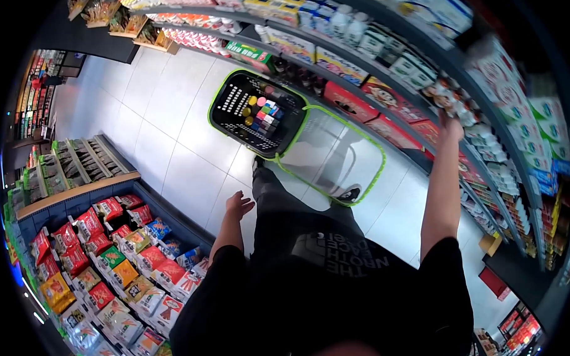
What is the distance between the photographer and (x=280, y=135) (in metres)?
1.260

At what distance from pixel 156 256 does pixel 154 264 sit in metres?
0.083

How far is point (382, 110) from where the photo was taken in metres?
0.791

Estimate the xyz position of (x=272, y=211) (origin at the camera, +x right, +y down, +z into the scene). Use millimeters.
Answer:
(-43, 110, 629)

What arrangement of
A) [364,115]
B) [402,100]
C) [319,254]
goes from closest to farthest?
[319,254] → [402,100] → [364,115]

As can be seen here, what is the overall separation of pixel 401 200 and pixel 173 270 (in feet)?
5.873

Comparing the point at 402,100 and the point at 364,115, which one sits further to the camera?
the point at 364,115

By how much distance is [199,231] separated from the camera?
5.002ft

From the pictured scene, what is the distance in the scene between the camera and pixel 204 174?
5.356ft

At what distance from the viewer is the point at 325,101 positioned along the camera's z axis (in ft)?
3.687

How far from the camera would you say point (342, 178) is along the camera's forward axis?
1.300 metres

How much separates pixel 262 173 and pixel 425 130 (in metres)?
0.931

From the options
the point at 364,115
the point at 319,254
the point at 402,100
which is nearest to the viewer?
the point at 319,254

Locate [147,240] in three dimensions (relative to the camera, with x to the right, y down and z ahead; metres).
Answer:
(-1.091, 0.474, 1.166)

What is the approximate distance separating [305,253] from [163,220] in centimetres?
157.6

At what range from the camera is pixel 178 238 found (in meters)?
1.461

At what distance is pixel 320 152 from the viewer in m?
1.268

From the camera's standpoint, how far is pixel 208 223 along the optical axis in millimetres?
1528

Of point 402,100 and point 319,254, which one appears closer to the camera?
point 319,254

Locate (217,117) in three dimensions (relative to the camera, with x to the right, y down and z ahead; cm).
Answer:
(-39.5, -35.6, 103.8)

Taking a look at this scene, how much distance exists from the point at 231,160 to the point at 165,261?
1032mm

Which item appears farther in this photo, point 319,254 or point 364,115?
point 364,115

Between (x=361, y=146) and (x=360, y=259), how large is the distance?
1.093 metres
